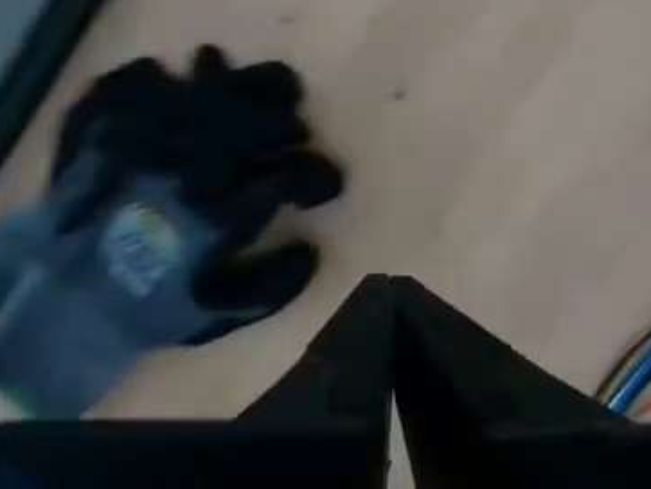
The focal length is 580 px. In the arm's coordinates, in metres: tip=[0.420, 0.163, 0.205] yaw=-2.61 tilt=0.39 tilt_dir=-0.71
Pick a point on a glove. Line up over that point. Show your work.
Glove: pixel (151, 231)
Going straight down, the gripper lands at: (413, 242)
Offset right in the image: about -0.133 m
Offset up in the image: about 0.007 m
Image right, in the arm's axes = (cos(yaw), sin(yaw)) = (cos(-2.61), sin(-2.61)) = (-0.862, -0.507)
Image up, in the arm's axes = (-sin(yaw), cos(yaw)) = (0.507, -0.862)
Move = offset right * image right + offset up * image up = -0.133 * (-0.862, -0.507) + 0.007 * (0.507, -0.862) = (0.118, 0.061) m
New position = tip + move = (0.420, 0.163) + (0.118, 0.061) = (0.538, 0.224) m
Distance to move = sqrt(0.118^2 + 0.061^2) = 0.133 m
Already lined up (within 0.02 m)? 0.133 >= 0.02, so no
